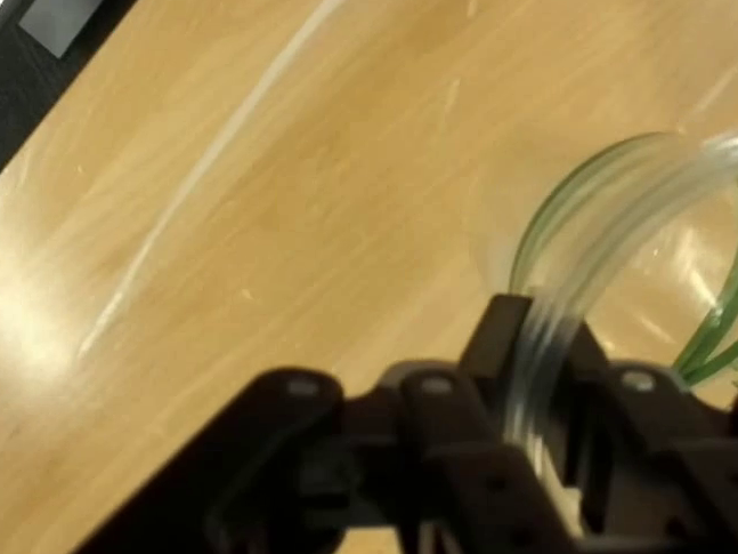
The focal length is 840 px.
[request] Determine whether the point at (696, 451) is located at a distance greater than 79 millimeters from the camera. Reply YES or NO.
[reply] YES
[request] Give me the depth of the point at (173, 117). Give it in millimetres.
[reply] Roughly 349 millimeters from the viewpoint.
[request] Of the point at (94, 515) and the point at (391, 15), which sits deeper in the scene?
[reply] Looks like the point at (94, 515).
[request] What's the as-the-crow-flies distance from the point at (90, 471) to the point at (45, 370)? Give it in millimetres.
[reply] ~53 millimeters
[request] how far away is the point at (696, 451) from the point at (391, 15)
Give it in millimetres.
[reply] approx 268 millimeters
